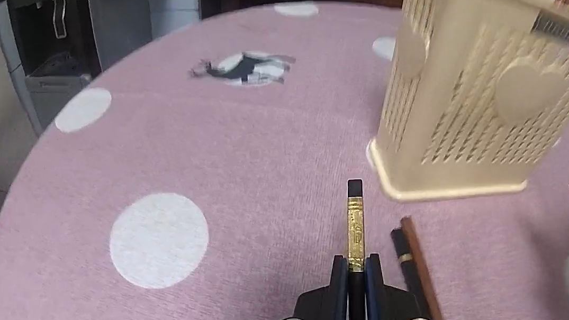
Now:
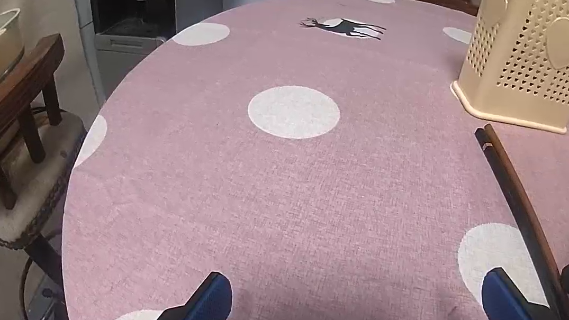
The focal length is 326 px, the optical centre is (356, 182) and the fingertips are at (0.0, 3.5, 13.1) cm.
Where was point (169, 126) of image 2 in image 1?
[42, 271]
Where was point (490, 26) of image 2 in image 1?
[408, 78]
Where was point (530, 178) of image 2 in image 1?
[462, 295]
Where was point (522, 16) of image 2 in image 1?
[454, 69]
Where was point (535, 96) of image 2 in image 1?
[479, 163]
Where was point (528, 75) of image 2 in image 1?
[468, 141]
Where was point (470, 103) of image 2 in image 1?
[389, 180]
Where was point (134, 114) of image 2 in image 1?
[15, 250]
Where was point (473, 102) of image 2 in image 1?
[393, 178]
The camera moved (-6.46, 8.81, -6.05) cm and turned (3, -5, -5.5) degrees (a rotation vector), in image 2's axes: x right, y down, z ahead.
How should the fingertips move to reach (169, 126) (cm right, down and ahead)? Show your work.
Match in image 1: (42, 271)
Lens distortion: too large to triangulate
Estimated depth ≈ 20.7 cm
Right of the camera ≈ -13.7 cm
Down from the camera ≈ -4.1 cm
From the fingertips = (right, down, depth) - fingertips = (-13.7, -4.1, 20.7) - (0.0, 3.5, 13.1) = (-13.7, -7.6, 7.6) cm
Is that point where the fingertips would close? no
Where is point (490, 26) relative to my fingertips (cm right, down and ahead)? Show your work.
Match in image 1: (408, 78)
Lens distortion: too large to triangulate
Estimated depth ≈ 23.9 cm
Right of the camera ≈ 11.5 cm
Down from the camera ≈ -13.4 cm
From the fingertips = (right, down, depth) - fingertips = (11.5, -13.4, 23.9) - (0.0, 3.5, 13.1) = (11.5, -16.9, 10.8) cm
Is that point where the fingertips would close? no
